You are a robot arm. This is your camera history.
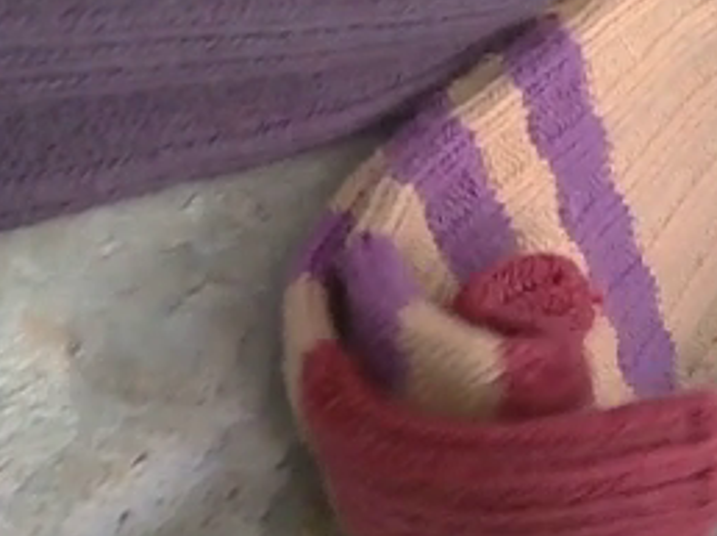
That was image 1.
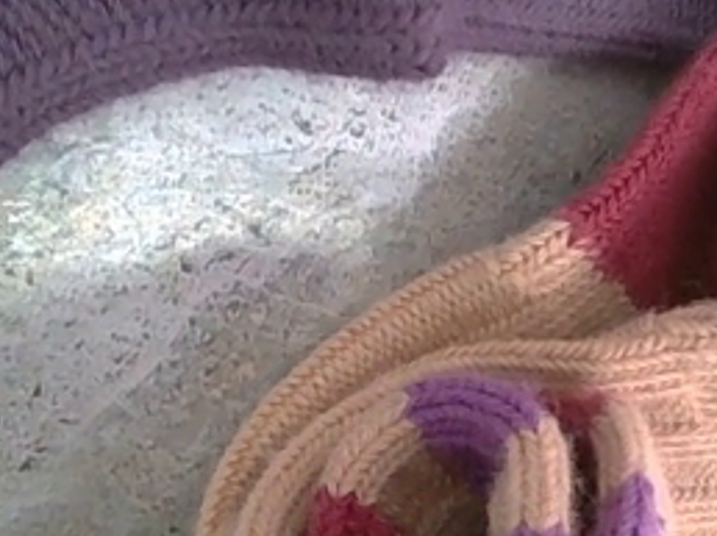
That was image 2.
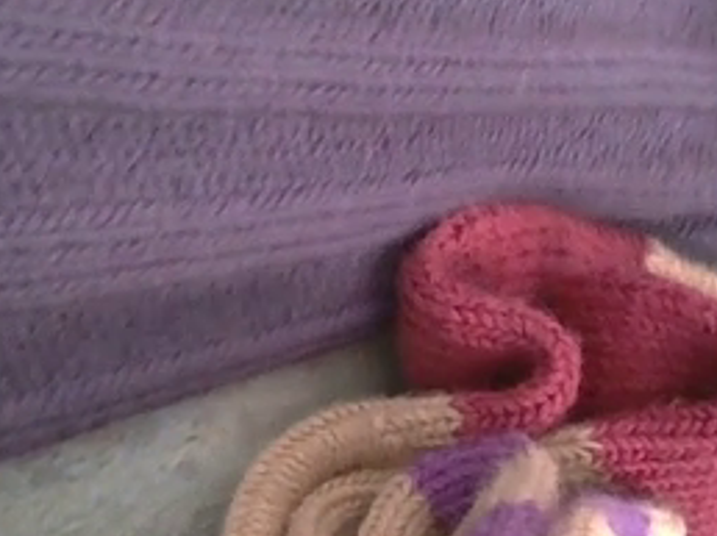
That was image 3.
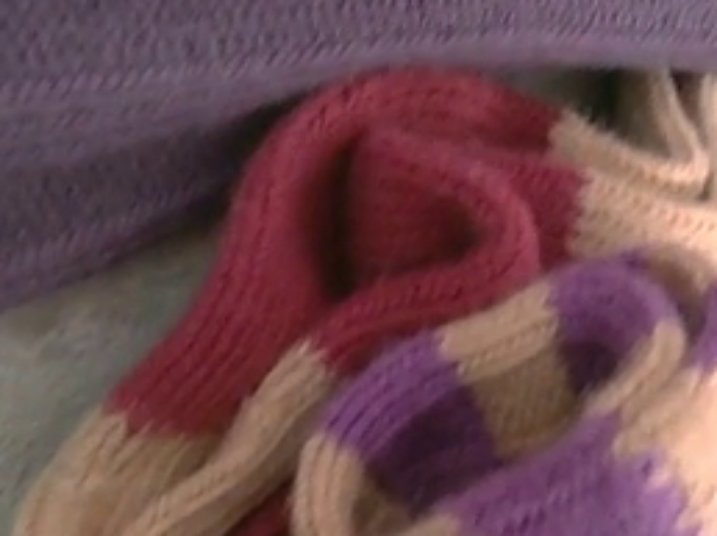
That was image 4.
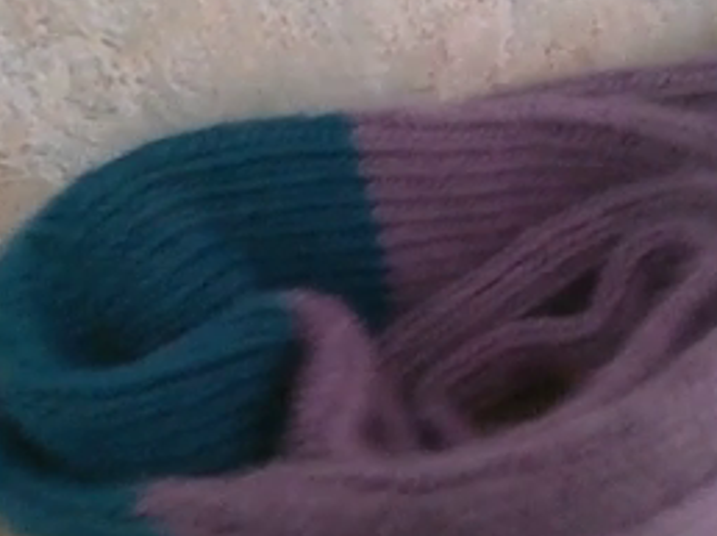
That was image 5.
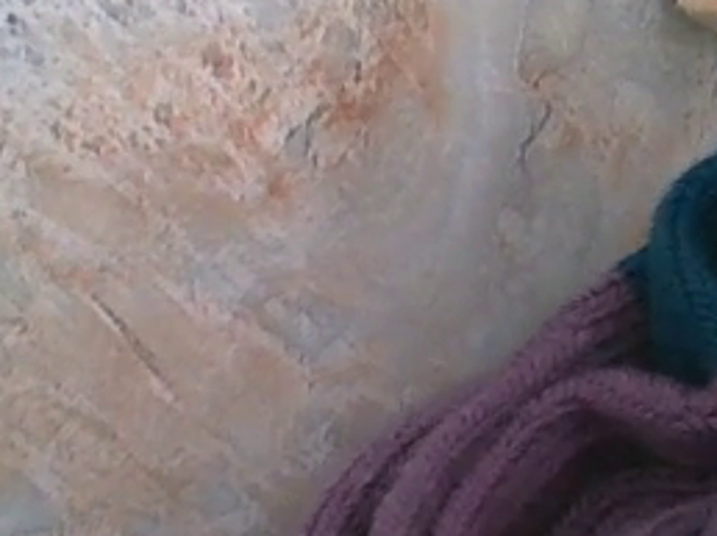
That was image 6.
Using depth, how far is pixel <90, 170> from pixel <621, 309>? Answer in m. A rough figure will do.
approximately 0.05 metres
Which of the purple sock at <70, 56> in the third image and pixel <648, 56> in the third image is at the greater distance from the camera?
pixel <648, 56> in the third image
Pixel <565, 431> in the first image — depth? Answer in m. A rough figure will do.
approximately 0.10 metres
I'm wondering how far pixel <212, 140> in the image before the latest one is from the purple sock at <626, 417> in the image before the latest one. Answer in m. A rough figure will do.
approximately 0.04 metres
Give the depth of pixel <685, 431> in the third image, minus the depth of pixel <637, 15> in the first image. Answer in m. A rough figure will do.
-0.04 metres
